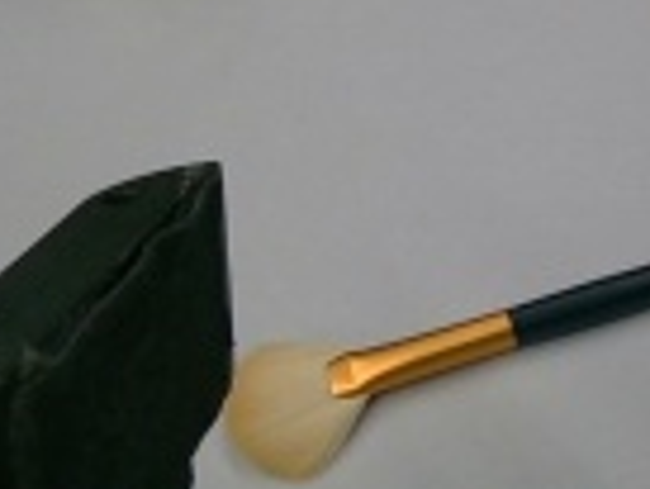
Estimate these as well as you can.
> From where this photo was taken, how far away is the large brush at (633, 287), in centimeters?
19 cm
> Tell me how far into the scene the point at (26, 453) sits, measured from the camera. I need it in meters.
0.07 m
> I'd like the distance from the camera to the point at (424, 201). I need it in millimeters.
232 mm
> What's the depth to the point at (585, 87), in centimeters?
24 cm
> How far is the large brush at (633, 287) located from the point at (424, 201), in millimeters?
56 mm
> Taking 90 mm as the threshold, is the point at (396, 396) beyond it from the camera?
Yep
